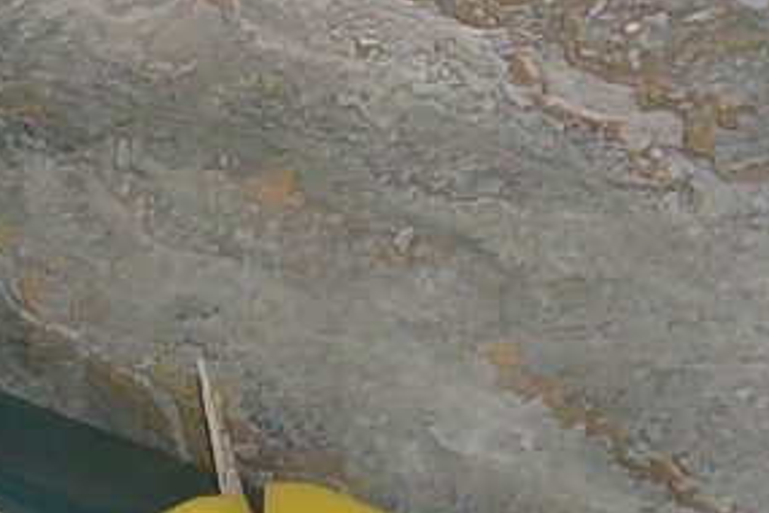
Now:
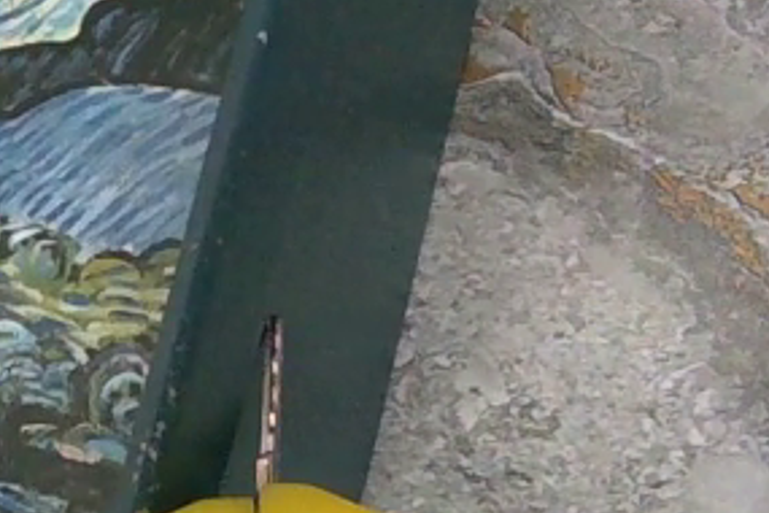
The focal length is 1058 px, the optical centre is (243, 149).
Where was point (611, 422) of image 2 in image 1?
out of view
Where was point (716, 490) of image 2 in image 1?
out of view
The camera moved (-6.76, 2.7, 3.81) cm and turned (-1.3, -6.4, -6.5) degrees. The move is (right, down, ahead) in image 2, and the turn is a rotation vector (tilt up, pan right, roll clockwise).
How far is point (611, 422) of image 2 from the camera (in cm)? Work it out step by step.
Match in image 1: out of view, so can't triangulate
Estimated depth ≈ 14.2 cm
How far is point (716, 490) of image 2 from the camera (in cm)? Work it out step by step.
Match in image 1: out of view, so can't triangulate
Estimated depth ≈ 13.5 cm
